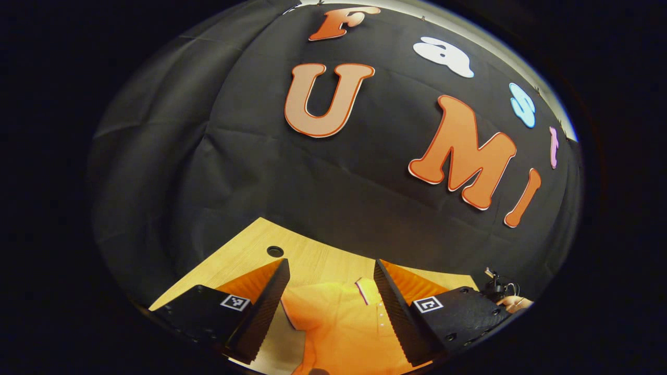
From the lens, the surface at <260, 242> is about 49.6 cm away.
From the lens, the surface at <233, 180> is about 54.2 cm away.
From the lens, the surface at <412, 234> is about 50.6 cm away.
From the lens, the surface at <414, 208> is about 47.0 cm away.
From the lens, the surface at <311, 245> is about 57.0 cm away.
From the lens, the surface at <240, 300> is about 6.5 cm away.
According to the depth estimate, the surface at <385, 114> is 39.1 cm from the camera.
